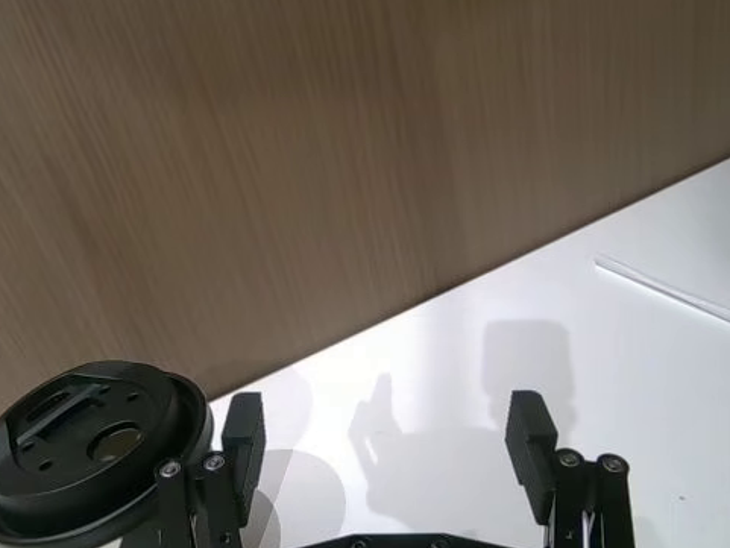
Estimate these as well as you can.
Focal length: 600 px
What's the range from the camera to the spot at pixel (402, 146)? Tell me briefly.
Maybe 39.7 centimetres.
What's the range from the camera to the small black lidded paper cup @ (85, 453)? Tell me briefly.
Maybe 20.6 centimetres.
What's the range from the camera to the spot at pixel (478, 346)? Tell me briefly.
Maybe 38.4 centimetres.
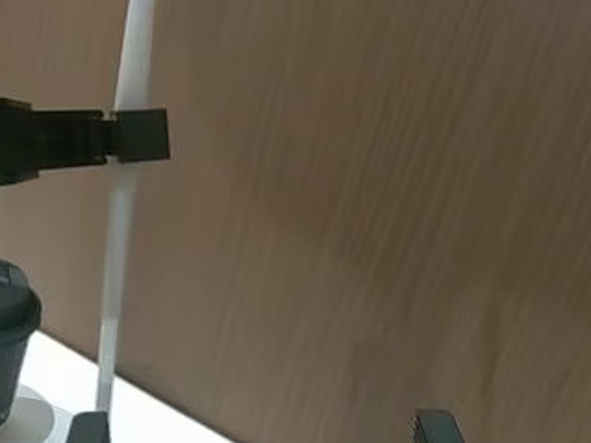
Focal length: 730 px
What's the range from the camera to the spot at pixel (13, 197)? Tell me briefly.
Maybe 58.9 centimetres.
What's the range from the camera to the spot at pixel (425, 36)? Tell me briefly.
Maybe 42.5 centimetres.
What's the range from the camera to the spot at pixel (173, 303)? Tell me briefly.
Maybe 53.6 centimetres.
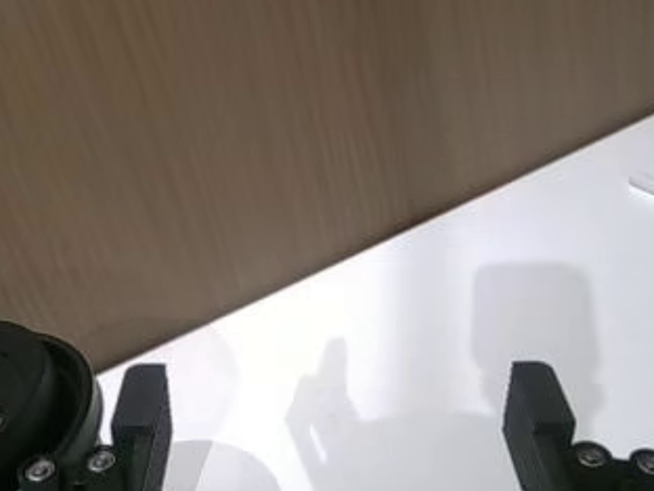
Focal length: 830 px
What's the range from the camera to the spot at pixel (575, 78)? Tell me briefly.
Maybe 47.1 centimetres.
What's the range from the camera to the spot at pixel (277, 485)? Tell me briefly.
Maybe 31.4 centimetres.
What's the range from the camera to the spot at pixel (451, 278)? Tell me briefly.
Maybe 40.5 centimetres.
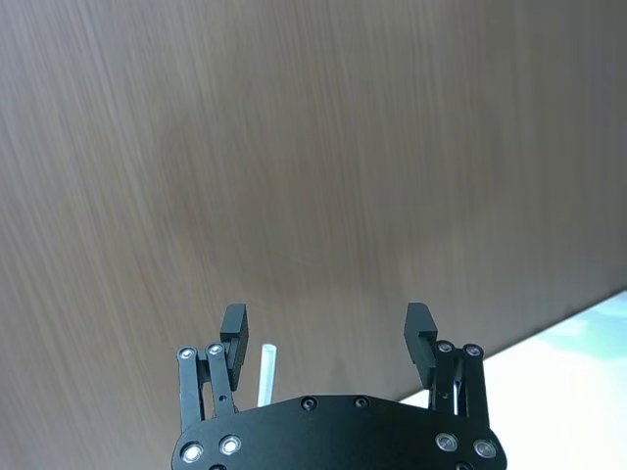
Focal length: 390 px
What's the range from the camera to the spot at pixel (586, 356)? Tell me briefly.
Maybe 48.6 centimetres.
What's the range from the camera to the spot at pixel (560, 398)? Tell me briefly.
Maybe 42.5 centimetres.
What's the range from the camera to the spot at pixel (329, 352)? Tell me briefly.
Maybe 41.4 centimetres.
